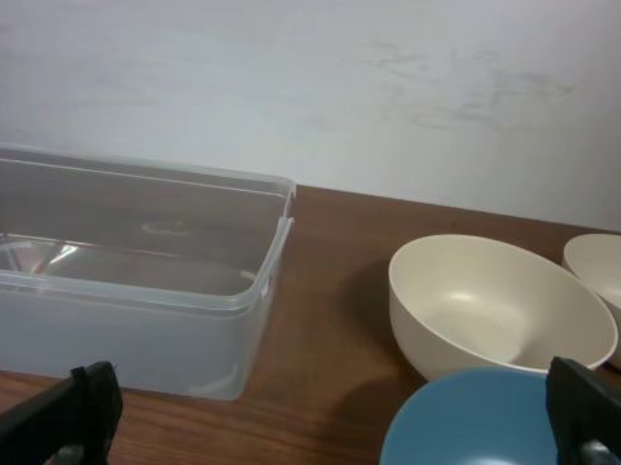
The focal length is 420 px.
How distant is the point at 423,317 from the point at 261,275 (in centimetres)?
18.6

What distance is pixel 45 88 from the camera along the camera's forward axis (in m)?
0.636

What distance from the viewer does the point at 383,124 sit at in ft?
1.968

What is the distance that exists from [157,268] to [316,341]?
0.182 metres

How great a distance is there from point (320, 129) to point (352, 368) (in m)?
0.388

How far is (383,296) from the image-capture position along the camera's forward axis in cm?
40.7

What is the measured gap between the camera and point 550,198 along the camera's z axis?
0.620 metres

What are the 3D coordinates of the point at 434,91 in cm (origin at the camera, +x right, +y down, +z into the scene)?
(17.0, -19.4, 56.9)

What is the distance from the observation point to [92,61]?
0.608 meters

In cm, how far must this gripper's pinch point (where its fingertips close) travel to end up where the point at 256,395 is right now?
22.0

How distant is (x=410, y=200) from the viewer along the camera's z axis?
61.3 cm

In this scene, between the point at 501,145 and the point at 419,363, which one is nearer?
the point at 419,363

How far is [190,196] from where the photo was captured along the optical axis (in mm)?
403

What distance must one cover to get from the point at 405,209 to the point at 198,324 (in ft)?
1.308

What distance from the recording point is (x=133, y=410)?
0.279 m

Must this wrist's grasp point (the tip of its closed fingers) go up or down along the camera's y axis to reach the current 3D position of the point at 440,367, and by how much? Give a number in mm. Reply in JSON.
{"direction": "down", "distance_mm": 58}

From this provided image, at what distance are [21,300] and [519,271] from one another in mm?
389

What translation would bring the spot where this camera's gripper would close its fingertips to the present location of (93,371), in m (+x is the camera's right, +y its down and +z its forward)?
(-0.047, -0.006, -0.007)

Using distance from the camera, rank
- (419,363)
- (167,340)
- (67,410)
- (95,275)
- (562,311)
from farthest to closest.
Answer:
(95,275)
(562,311)
(419,363)
(167,340)
(67,410)

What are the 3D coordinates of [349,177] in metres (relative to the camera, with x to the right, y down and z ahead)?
(0.061, -0.084, 0.644)

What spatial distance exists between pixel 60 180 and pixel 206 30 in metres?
0.292

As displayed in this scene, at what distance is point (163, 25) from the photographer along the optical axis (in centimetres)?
57.3

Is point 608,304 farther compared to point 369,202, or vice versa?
point 369,202

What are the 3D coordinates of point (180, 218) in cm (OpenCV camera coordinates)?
(-12.8, -1.3, 41.9)

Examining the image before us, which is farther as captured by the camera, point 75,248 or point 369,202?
point 369,202

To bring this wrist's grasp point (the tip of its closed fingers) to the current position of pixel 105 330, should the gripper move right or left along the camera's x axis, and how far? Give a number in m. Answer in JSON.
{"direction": "left", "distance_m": 0.129}

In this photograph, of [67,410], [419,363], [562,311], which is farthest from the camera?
[562,311]
